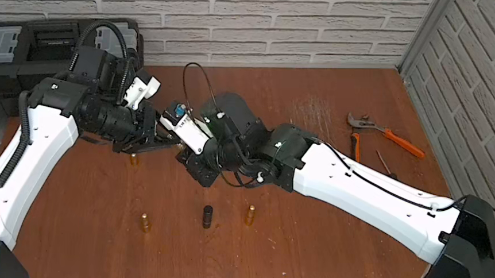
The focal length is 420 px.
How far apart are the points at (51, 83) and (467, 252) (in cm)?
53.1
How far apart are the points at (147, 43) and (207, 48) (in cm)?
17.8
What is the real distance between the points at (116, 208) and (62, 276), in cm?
17.8
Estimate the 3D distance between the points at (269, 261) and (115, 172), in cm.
40.8
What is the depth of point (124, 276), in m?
0.853
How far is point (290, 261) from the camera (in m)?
0.876
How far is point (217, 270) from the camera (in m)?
0.860
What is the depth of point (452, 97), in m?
1.057
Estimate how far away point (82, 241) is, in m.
0.900
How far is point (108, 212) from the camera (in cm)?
94.2
